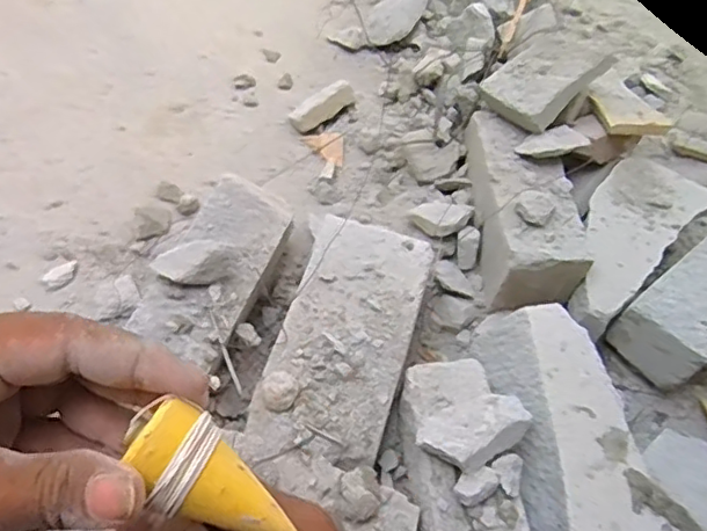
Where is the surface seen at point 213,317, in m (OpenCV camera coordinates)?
(-0.112, 0.041, 0.540)

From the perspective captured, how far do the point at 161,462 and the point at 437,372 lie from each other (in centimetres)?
36.8

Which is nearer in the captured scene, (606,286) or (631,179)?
(606,286)

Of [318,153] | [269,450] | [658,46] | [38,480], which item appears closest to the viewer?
[38,480]

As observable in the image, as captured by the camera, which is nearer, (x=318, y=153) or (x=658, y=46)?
(x=318, y=153)

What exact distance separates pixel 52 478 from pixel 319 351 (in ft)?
1.145

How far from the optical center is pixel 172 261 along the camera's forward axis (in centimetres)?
53.9

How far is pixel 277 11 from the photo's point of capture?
2.856 feet

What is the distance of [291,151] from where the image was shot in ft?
2.480

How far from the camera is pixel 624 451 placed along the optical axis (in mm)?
512

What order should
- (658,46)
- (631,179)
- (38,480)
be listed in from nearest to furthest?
1. (38,480)
2. (631,179)
3. (658,46)

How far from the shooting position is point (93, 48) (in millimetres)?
835

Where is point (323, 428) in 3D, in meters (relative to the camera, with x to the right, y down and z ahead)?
(-0.022, 0.122, 0.505)

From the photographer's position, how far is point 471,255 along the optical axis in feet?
2.165

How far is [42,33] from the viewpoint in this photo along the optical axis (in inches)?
33.21

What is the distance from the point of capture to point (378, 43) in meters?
0.834

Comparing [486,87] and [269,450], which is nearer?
[269,450]

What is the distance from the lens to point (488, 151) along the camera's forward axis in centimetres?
65.4

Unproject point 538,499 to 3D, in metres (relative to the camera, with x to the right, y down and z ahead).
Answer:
(0.140, 0.177, 0.512)

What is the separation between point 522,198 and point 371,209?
0.570 ft

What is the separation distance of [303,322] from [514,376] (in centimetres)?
17.8

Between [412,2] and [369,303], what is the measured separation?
1.429 feet

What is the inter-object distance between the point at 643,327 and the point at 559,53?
27.8cm
